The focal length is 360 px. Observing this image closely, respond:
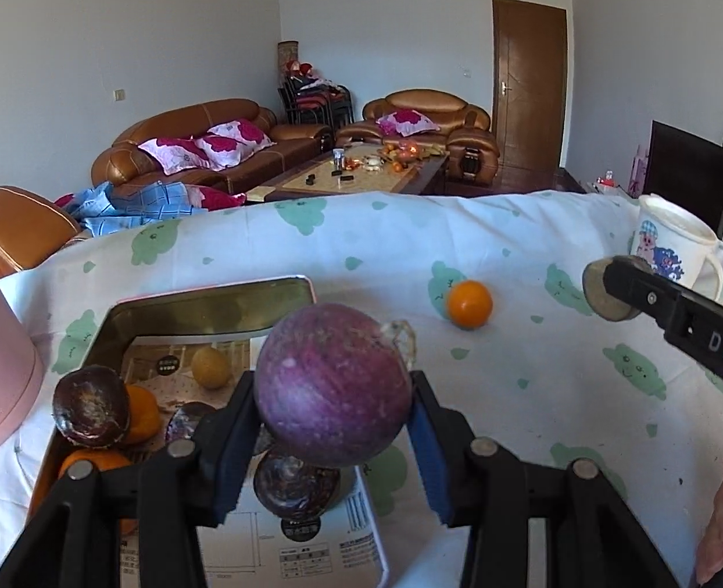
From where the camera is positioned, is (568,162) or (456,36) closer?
(456,36)

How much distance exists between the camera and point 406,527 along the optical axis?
0.142m

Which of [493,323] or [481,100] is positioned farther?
[481,100]

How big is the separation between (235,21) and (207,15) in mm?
456

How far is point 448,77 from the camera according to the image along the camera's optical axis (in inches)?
136.80

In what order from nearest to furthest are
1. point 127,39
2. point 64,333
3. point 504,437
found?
point 504,437, point 64,333, point 127,39

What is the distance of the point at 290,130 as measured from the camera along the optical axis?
3178mm

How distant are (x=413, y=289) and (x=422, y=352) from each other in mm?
67

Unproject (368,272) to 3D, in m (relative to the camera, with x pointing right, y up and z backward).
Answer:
(0.006, 0.018, -0.295)

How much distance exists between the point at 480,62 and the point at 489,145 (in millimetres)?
1344

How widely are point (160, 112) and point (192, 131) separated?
0.406 metres

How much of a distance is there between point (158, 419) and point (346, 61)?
450.6 cm

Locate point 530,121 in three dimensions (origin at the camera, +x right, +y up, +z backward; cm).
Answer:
(205.6, 201.8, -353.8)

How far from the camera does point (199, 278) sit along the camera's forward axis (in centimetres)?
26.5

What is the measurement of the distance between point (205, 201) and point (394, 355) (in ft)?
4.953

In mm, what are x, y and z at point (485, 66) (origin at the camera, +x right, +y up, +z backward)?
(1480, 2580, -3302)

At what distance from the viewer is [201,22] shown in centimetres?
240.2

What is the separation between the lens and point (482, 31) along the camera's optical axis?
3.069 m

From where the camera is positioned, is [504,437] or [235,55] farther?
[235,55]

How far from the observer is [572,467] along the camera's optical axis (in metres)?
0.066

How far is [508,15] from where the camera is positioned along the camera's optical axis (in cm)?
287.8

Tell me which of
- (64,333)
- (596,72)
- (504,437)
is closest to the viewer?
(504,437)

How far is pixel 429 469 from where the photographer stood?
0.082 metres
